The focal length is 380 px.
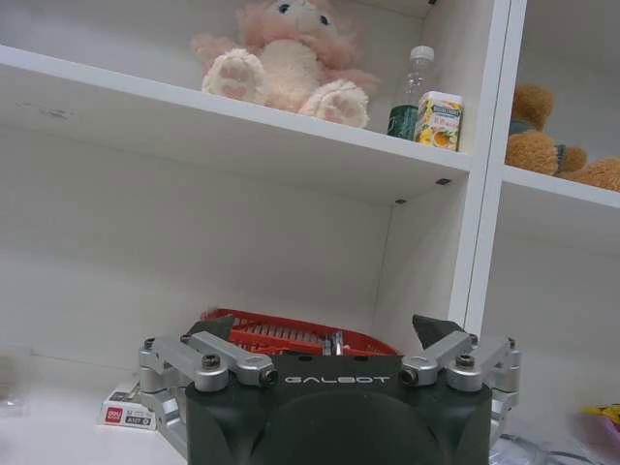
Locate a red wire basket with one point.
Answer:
(291,334)

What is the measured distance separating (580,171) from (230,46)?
0.487 meters

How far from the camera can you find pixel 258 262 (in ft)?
1.961

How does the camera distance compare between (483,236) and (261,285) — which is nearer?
(483,236)

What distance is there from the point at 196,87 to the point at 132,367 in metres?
0.446

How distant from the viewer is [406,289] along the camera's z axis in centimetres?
50.4

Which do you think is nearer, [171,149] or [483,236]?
[483,236]

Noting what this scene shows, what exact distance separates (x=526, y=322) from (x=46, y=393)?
71.1 cm

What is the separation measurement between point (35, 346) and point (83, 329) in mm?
70

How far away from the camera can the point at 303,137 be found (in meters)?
0.390

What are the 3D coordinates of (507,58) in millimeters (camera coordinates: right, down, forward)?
(223, -196, 416)

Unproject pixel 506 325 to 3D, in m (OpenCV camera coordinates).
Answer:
(0.342, 0.155, 0.643)

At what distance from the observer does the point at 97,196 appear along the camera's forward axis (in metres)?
0.577

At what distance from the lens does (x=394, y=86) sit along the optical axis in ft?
2.132

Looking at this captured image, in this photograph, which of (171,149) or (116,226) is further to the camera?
(116,226)

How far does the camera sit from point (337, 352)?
15.63 inches

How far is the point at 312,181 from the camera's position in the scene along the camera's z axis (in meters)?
0.559

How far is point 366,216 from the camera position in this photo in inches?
24.58
